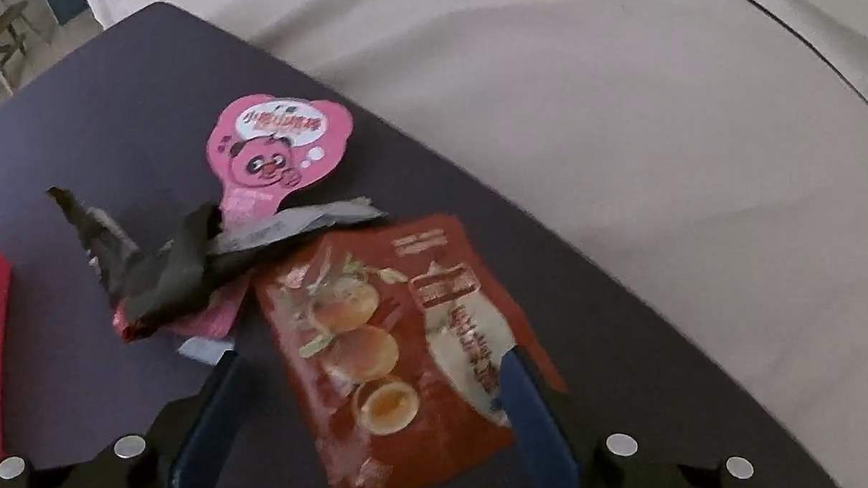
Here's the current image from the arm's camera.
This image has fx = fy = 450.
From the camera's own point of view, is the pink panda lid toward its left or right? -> left
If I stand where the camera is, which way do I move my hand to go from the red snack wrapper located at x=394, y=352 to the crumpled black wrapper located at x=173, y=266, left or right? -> left
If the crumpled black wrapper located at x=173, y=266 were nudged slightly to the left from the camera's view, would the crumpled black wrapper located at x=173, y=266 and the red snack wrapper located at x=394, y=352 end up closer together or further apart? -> further apart
